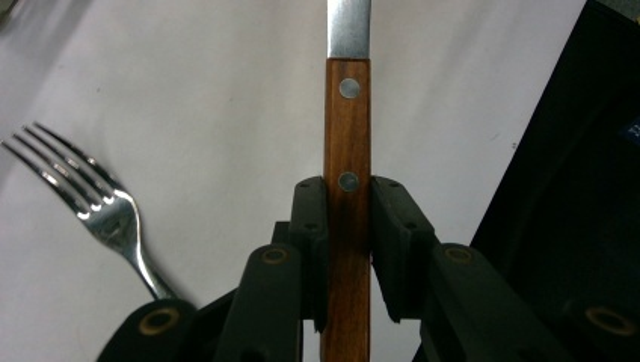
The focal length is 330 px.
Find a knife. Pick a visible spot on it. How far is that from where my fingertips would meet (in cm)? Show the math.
Where the fingertips would meet: pixel (347, 203), depth ≈ 11.4 cm
Knife: pixel (347, 151), depth ≈ 8.4 cm
Forward = object depth − fingertip depth = 8.4 − 11.4 = -3.0 cm
Right of the fingertips ≈ -0.2 cm
Down from the fingertips ≈ -1.5 cm
Straight-line distance = √(forward² + right² + down²) = √((-3.0)² + (-0.2)² + (-1.5)²) = 3.4 cm
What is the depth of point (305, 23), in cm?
16.3
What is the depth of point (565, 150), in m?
0.187
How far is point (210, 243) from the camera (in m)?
0.158
